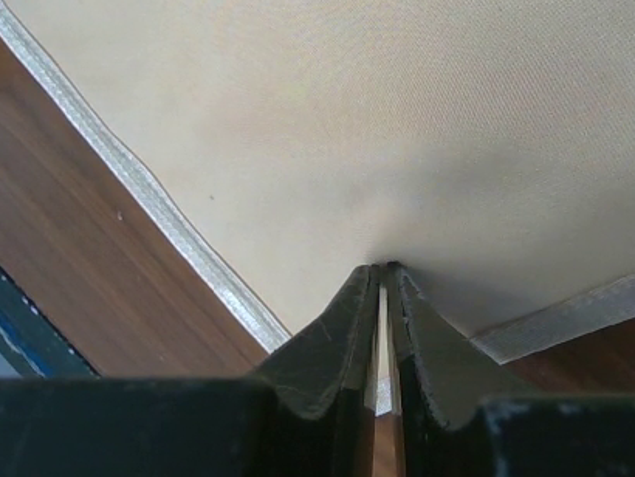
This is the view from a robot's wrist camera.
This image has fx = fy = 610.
* **depth reading for the spot at x=223, y=22 (cm):** 14.3
* **depth of the spot at x=290, y=452 (cm):** 4.2
* **the spot at x=533, y=254 vs the spot at x=70, y=338 farther:** spot at x=70, y=338
